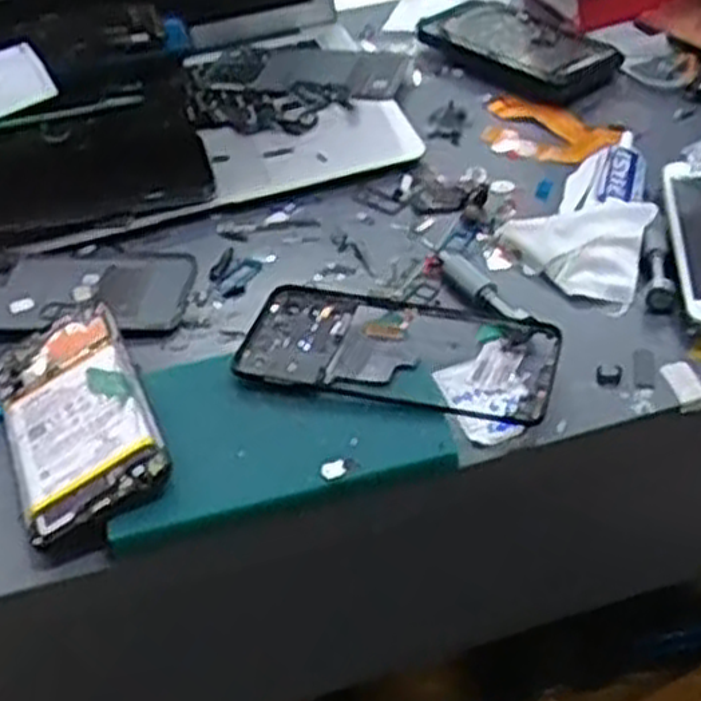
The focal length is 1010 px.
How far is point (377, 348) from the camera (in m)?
0.531
